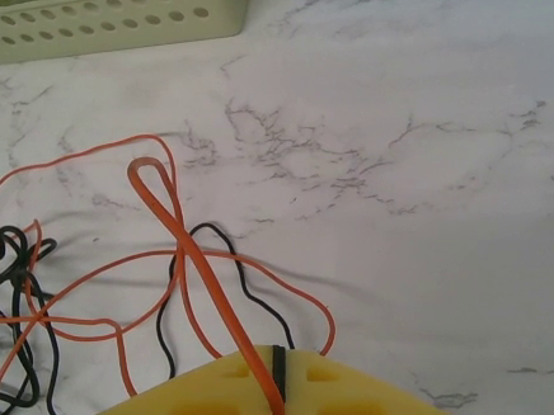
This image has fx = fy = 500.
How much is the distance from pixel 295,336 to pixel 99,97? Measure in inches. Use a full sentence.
Taking depth into account, pixel 295,336 and pixel 99,97 are 7.2 in apart.
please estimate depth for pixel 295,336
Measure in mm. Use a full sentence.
Pixel 295,336 lies at roughly 198 mm from the camera.
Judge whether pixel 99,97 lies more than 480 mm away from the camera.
no
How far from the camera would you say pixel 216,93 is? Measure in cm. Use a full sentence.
The estimated depth of pixel 216,93 from the camera is 26.4 cm.
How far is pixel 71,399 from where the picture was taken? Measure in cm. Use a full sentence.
Pixel 71,399 is at a depth of 21.4 cm.
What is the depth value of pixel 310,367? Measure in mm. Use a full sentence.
Pixel 310,367 lies at roughly 83 mm from the camera.
